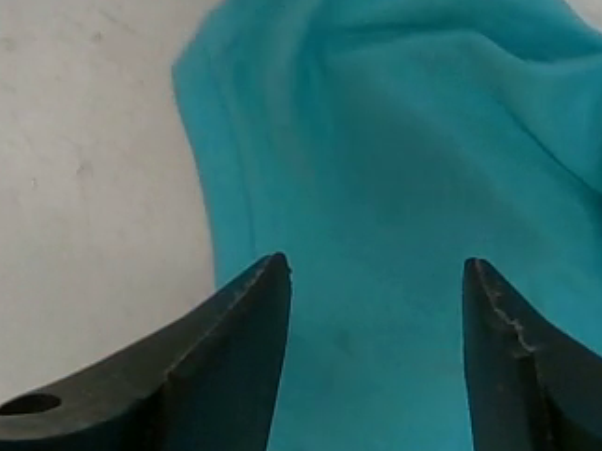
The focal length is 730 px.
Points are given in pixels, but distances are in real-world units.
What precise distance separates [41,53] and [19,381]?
0.117 metres

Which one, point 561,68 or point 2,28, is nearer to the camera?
point 561,68

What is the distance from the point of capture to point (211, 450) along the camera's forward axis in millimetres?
89

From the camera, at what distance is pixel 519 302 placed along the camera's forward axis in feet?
0.383

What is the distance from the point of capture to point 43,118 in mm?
263

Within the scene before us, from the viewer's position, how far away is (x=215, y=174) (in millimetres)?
252

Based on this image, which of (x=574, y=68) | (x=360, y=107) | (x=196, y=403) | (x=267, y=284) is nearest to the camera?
(x=196, y=403)

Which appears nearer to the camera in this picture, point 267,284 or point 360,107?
point 267,284

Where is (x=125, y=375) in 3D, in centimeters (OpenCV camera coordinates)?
(-2.1, 1.8, 9.2)

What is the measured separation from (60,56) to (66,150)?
0.104 feet

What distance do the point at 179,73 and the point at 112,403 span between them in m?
0.183

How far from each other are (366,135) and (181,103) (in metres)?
0.064

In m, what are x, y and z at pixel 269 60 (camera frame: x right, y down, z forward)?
(-0.010, -0.053, 0.234)

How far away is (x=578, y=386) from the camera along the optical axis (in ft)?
0.271

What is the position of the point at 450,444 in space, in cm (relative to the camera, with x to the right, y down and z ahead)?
(5.1, 7.5, 24.8)

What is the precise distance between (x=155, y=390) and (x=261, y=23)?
0.561 feet

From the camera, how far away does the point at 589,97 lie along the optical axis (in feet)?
0.672

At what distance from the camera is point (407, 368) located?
0.246 meters

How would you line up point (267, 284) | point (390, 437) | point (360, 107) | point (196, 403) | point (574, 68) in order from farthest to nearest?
point (390, 437)
point (360, 107)
point (574, 68)
point (267, 284)
point (196, 403)

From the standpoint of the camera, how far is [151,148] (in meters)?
0.256

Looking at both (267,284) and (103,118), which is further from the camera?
(103,118)

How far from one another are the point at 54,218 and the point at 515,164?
6.28 inches

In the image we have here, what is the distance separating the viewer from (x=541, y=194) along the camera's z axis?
0.216 m
